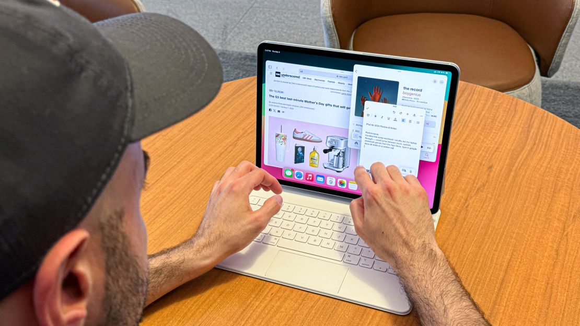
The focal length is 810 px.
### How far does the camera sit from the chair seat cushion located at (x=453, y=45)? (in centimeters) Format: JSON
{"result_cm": 179.7}

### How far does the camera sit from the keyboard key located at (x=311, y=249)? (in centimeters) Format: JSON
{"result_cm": 109.6}

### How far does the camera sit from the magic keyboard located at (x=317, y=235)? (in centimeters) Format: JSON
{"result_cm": 111.7}

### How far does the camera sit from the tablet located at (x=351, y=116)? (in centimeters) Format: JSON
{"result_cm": 112.0}

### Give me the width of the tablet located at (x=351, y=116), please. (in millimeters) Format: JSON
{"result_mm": 269}

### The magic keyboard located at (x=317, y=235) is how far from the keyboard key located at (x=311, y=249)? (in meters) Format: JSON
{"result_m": 0.029}

